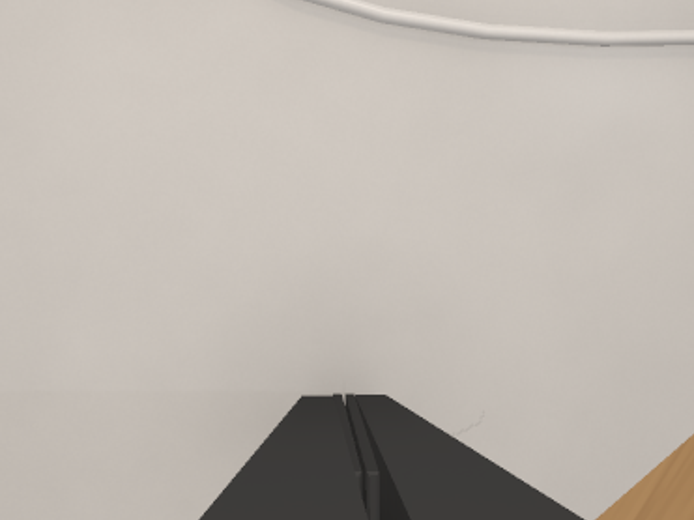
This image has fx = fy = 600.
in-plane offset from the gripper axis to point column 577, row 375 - Right: 5.5 centimetres and up: 1.1 centimetres
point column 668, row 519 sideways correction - Right: 8.1 centimetres
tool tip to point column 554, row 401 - 5.1 centimetres
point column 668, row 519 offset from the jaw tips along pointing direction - 1.3 centimetres
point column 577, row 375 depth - 14.1 centimetres
